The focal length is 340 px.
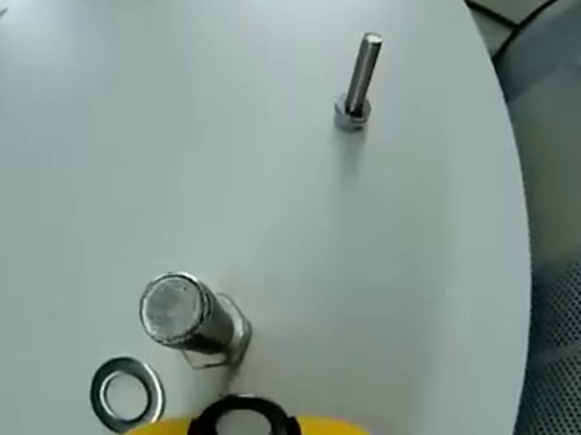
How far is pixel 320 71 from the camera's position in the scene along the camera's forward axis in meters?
0.209

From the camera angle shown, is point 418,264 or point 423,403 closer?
point 423,403

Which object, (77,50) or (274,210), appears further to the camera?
(77,50)

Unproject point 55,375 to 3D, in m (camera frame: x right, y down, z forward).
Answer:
(-0.113, 0.074, 0.122)

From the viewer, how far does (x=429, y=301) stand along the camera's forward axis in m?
0.153

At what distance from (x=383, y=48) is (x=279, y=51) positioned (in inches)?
3.09

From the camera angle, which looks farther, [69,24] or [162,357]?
[69,24]

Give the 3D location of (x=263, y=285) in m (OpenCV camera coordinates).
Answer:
(-0.012, 0.030, 0.150)

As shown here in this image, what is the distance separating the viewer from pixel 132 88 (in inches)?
7.71

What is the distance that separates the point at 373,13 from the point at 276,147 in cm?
17.7

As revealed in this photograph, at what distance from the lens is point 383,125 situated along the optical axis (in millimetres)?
193

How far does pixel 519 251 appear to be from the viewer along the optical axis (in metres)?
0.169

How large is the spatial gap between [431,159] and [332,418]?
14.9 centimetres

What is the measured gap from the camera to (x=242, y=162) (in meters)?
0.175

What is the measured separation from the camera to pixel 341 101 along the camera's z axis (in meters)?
0.180

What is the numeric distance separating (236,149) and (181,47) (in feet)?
0.348

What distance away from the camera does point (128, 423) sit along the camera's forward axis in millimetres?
118
